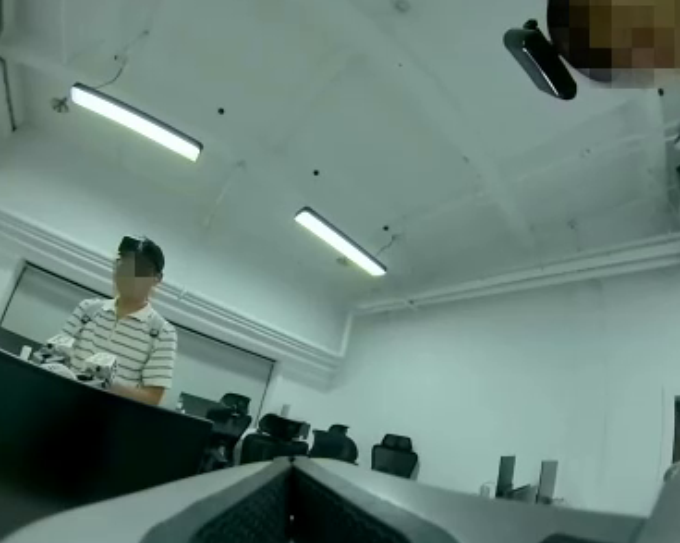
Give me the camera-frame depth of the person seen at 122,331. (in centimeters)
85.0
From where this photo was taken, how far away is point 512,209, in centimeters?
257.5
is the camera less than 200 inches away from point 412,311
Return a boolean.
true
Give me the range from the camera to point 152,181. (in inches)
116.3
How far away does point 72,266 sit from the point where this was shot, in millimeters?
2147
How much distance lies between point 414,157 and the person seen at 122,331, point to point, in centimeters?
255.7
